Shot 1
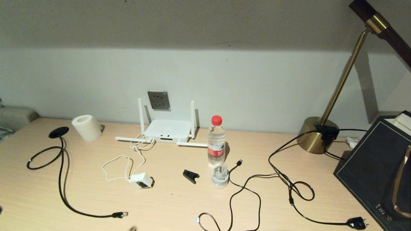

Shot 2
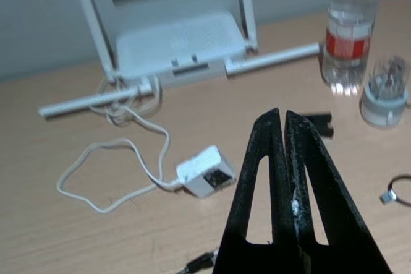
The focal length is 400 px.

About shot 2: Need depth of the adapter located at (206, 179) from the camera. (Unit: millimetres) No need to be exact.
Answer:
487
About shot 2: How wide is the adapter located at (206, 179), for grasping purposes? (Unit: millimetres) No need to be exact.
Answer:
61
